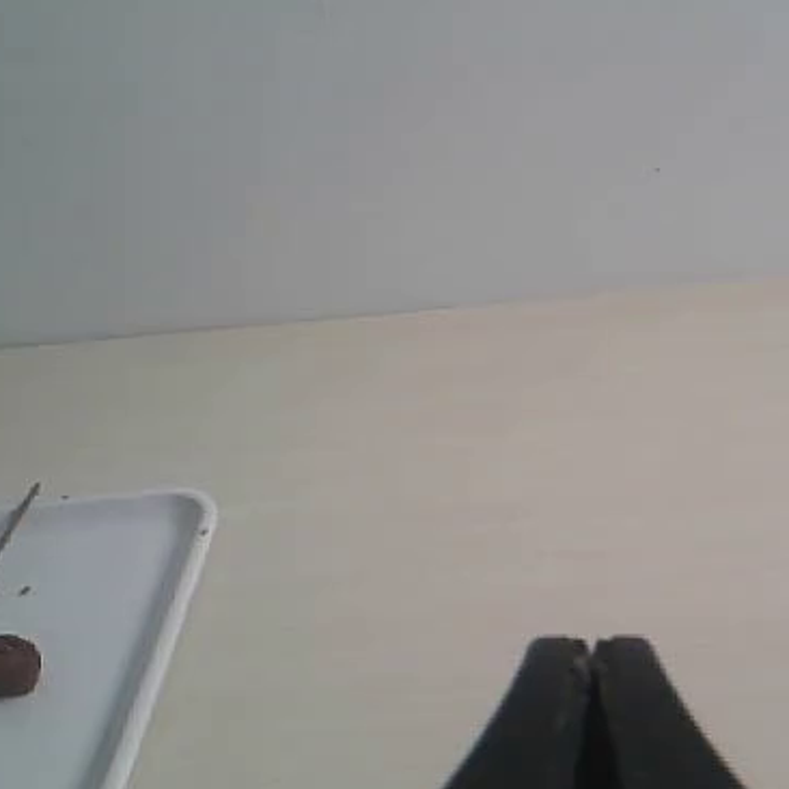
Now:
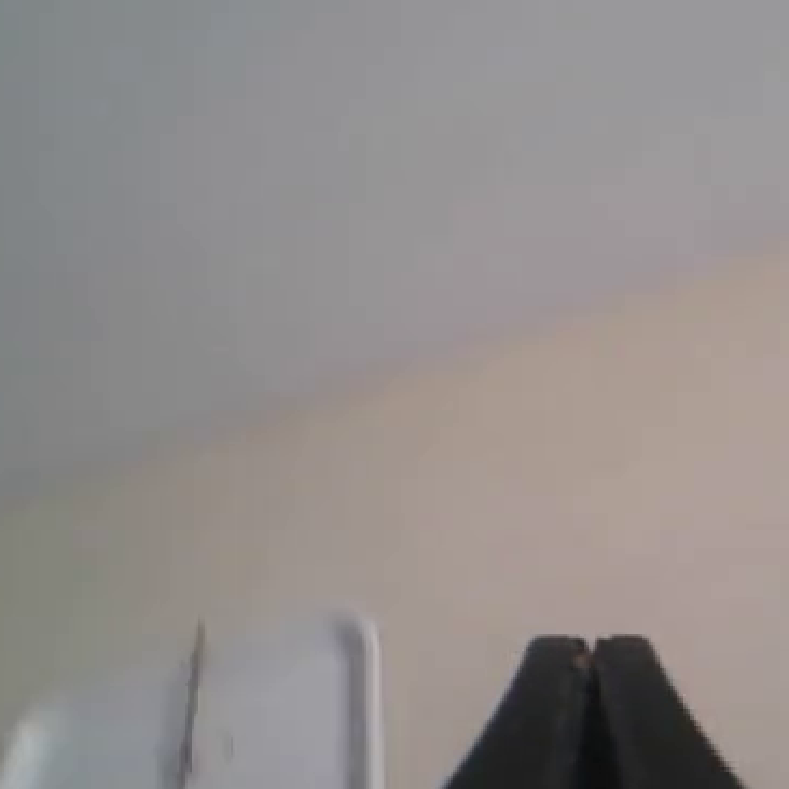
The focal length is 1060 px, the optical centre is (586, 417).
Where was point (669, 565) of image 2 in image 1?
[530, 516]
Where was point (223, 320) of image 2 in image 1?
[151, 258]
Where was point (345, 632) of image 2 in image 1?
[186, 512]
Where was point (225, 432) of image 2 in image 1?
[117, 364]
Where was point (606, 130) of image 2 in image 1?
[562, 162]
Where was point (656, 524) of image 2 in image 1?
[526, 486]
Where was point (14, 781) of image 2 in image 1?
out of view
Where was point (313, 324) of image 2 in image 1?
[238, 287]
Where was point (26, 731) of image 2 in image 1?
out of view
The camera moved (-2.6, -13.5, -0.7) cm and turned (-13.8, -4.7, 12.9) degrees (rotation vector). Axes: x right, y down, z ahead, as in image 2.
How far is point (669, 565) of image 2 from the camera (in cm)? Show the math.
Same point in image 1: (530, 516)
Lens distortion: small
Corrected for the turn = (530, 516) rotated by (13.8, 4.7, -12.9) degrees = (611, 262)
Disparity in y = 262 - 565 = -303 px
Pixels from centre = 262 - 417 = -155 px
Depth = (focal length * move down - pixels from centre * move ahead) / disparity = (1060 * (-13.5) - (-155) * (-0.7)) / (-303) = (-14310 - 108.5) / (-303) = -14418.5 / (-303) = 47.6 cm
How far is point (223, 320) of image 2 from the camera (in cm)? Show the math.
Same point in image 1: (151, 258)
Lens distortion: small
Corrected for the turn = (151, 258) rotated by (13.8, 4.7, -12.9) degrees = (174, 91)
Disparity in y = 91 - 320 = -229 px
Pixels from centre = 91 - 417 = -326 px
Depth = (focal length * move down - pixels from centre * move ahead) / disparity = (1060 * (-13.5) - (-326) * (-0.7)) / (-229) = (-14310 - 228.2) / (-229) = -14538.2 / (-229) = 63.5 cm
